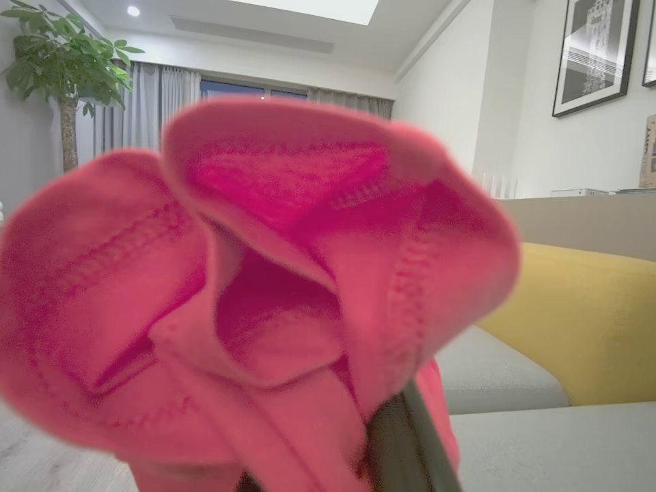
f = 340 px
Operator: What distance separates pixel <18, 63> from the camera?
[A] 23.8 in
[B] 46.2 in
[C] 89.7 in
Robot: [C]
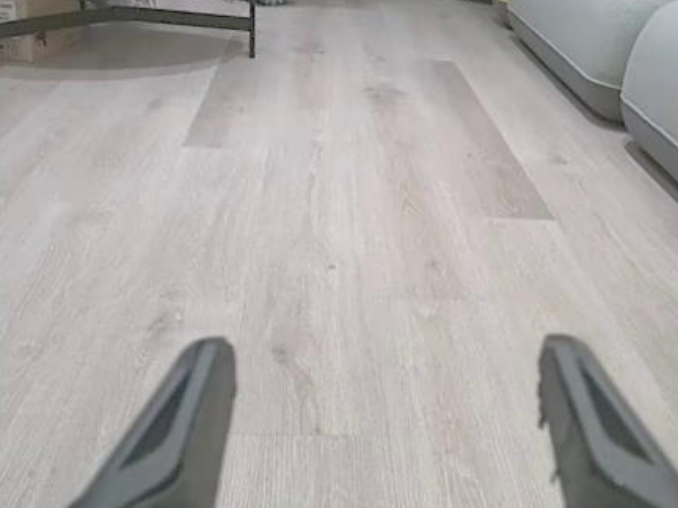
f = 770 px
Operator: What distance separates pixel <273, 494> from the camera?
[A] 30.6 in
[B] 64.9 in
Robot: [A]
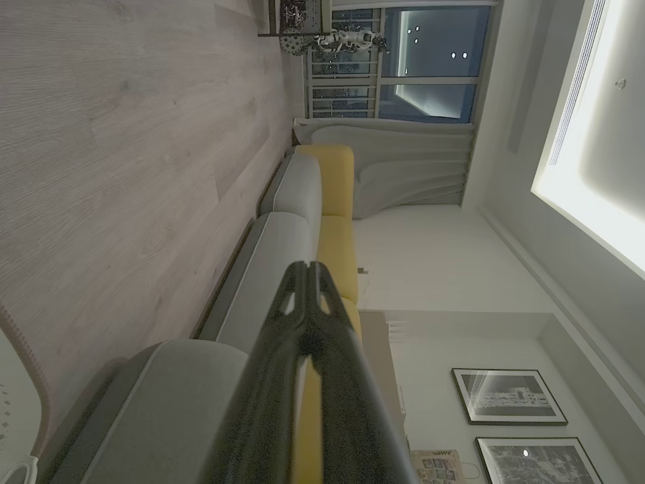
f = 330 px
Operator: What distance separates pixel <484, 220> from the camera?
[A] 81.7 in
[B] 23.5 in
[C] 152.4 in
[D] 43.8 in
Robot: [C]
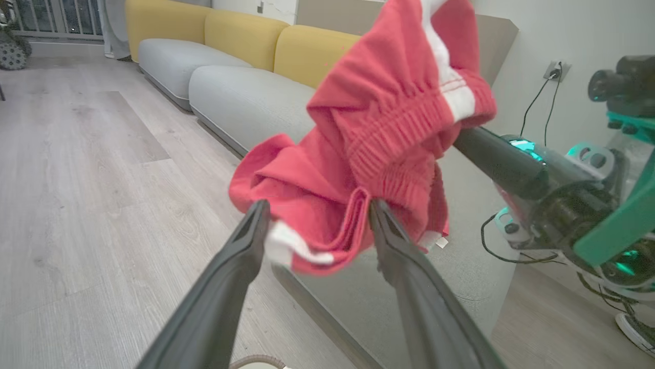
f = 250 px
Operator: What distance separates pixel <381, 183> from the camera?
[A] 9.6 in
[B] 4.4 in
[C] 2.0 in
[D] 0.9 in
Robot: [B]
